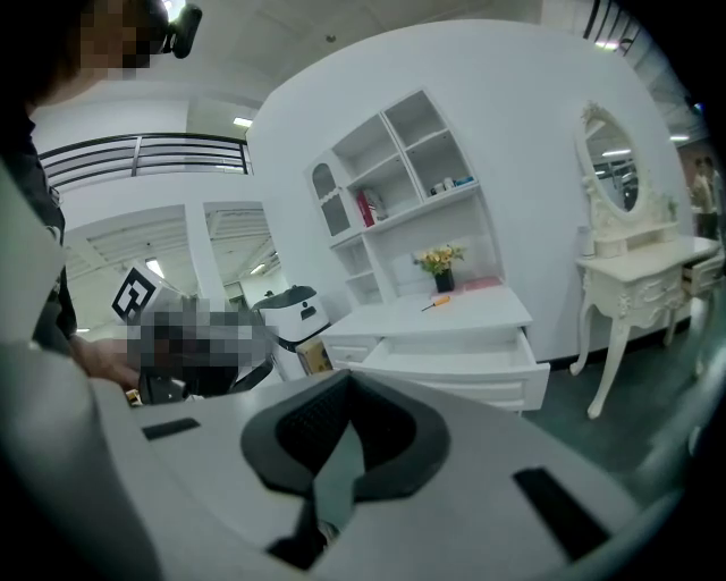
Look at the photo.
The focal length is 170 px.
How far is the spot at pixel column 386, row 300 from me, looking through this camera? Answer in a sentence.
The depth of the spot at pixel column 386, row 300 is 113.3 cm.
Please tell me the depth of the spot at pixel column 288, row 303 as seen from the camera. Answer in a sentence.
From where the picture was taken, the spot at pixel column 288, row 303 is about 133.1 cm away.
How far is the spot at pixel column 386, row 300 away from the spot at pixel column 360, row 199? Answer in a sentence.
The distance from the spot at pixel column 386, row 300 to the spot at pixel column 360, row 199 is 70.4 cm.
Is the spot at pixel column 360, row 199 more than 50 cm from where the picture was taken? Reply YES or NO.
YES
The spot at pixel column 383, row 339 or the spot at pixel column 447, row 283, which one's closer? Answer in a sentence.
Comparing the spot at pixel column 447, row 283 with the spot at pixel column 383, row 339, the nearer to the camera is the spot at pixel column 383, row 339.
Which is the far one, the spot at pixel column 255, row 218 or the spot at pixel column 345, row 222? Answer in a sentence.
Between the spot at pixel column 255, row 218 and the spot at pixel column 345, row 222, the more distant from the lens is the spot at pixel column 255, row 218.
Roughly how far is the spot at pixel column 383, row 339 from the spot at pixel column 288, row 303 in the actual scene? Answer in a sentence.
The Euclidean distance from the spot at pixel column 383, row 339 to the spot at pixel column 288, row 303 measures 87.7 cm.
